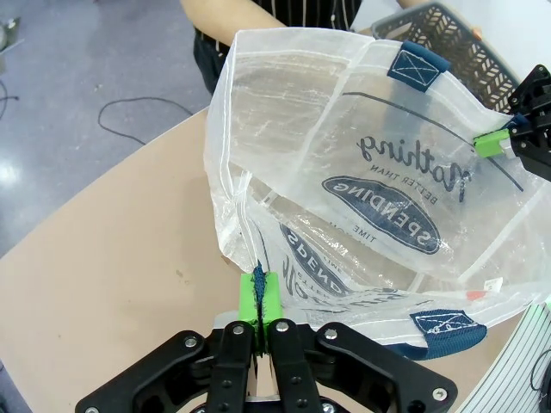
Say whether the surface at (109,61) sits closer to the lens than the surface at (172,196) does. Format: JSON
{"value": false}
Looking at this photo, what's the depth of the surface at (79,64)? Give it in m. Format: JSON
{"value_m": 1.48}
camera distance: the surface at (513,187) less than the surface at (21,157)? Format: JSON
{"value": true}
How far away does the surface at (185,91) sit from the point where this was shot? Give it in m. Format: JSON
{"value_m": 1.49}
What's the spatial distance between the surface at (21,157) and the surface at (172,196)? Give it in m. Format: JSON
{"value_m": 1.56}
